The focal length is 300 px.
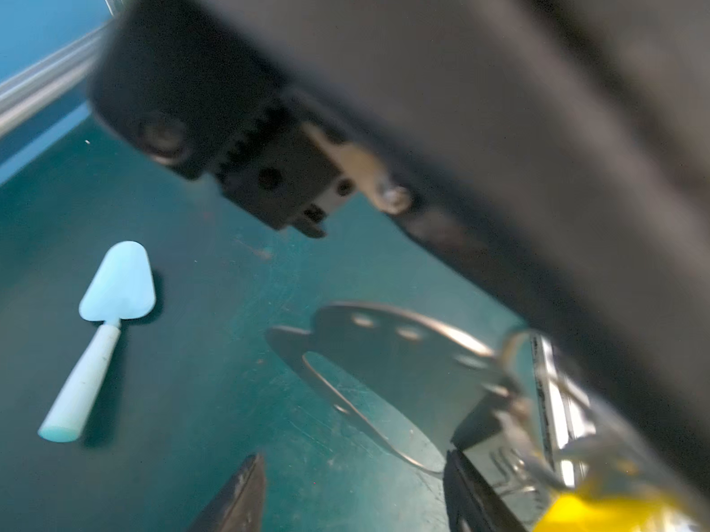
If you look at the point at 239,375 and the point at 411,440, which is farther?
the point at 239,375

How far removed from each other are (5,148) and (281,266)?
41.3 cm

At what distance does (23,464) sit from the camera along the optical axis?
23.1 cm

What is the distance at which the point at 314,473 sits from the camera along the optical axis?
0.244 metres

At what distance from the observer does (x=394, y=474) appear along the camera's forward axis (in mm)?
248

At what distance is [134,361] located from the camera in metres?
0.288

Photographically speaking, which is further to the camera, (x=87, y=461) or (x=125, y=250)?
(x=125, y=250)

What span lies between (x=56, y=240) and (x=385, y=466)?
1.492 ft

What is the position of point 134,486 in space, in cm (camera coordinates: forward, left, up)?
(22.7, 18.1, -16.9)

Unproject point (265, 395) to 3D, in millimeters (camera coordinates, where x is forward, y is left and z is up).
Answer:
(278, 87, -118)

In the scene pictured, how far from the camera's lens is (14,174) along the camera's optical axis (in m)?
0.430

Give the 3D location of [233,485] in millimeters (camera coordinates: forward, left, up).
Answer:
(76, 33, -55)

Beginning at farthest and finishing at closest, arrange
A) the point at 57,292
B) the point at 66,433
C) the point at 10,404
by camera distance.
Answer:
the point at 57,292
the point at 10,404
the point at 66,433

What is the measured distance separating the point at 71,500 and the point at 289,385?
18.7cm

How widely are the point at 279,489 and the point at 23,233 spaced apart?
42.9 centimetres

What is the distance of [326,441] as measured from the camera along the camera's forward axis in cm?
26.0

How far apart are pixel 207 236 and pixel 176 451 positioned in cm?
23.6

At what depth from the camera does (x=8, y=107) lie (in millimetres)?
393

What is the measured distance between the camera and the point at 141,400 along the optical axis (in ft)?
0.876

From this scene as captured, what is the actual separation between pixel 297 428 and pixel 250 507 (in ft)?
0.694

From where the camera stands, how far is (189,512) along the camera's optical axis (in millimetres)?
221

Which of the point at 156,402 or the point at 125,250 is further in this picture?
the point at 125,250

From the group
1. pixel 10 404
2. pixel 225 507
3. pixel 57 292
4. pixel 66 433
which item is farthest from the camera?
pixel 57 292
